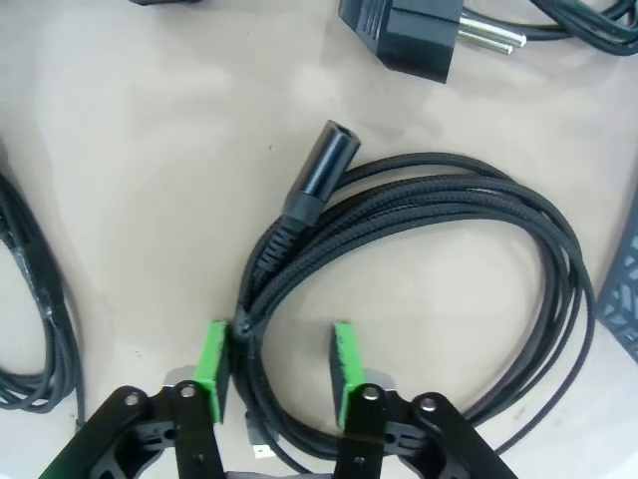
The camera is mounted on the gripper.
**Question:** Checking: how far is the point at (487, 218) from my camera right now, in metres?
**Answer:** 0.129 metres.

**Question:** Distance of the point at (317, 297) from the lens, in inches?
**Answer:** 5.7 inches.

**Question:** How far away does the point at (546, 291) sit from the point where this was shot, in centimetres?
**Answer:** 15.3 centimetres.

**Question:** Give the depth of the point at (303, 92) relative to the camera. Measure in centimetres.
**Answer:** 11.2 centimetres.

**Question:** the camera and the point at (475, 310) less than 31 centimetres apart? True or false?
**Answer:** True.

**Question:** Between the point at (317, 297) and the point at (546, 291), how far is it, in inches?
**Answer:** 4.5 inches.

